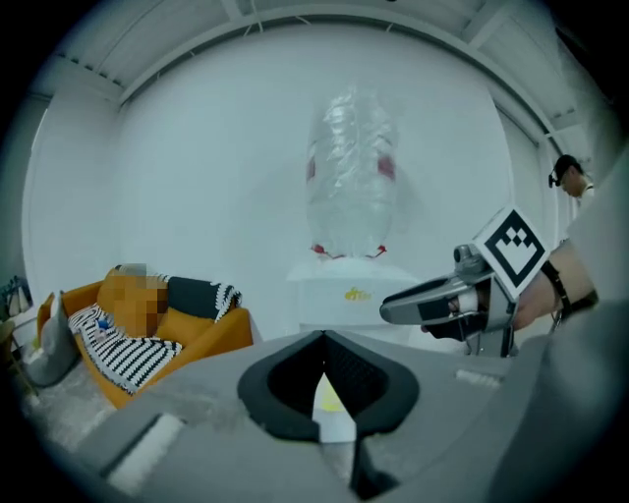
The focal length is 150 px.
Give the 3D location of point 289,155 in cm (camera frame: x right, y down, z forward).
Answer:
(-12.1, -43.5, 58.2)

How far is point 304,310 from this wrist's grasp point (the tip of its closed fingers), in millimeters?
189

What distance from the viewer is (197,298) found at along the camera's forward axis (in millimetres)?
628

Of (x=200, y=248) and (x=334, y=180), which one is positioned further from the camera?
(x=200, y=248)

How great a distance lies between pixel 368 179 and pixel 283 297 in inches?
22.93

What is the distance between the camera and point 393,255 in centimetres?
60.3

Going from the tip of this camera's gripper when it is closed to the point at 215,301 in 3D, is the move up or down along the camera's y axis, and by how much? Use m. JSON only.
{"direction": "down", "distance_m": 0.177}

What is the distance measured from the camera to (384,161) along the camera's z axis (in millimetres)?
289

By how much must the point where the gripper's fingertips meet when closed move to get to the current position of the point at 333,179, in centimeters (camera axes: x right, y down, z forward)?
(2.8, -21.2, 18.5)

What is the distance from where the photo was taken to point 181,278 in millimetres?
684

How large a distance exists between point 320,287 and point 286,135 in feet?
2.27

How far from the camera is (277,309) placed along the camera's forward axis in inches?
26.42

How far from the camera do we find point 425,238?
1.911 feet

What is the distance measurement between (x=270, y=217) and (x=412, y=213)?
2.043ft

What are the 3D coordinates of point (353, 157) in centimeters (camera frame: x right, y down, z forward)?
(7.9, -20.7, 28.3)

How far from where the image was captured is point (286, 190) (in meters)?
0.60

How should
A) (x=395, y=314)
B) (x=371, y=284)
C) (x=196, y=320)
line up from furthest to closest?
(x=196, y=320)
(x=371, y=284)
(x=395, y=314)

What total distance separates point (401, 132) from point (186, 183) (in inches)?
44.94

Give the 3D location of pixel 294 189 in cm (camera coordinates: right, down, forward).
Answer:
(-9.6, -27.7, 60.2)

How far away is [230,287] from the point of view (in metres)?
0.65

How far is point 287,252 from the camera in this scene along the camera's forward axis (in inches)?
25.11

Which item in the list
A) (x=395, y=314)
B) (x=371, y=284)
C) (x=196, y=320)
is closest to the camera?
(x=395, y=314)

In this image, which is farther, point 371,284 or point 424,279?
point 424,279

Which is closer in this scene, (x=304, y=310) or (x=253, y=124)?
(x=304, y=310)

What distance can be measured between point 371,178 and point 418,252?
48.1cm

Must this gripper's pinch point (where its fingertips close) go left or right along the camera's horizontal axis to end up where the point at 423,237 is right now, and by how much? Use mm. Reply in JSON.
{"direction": "right", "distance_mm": 469}

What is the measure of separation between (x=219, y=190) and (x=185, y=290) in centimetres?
56.7
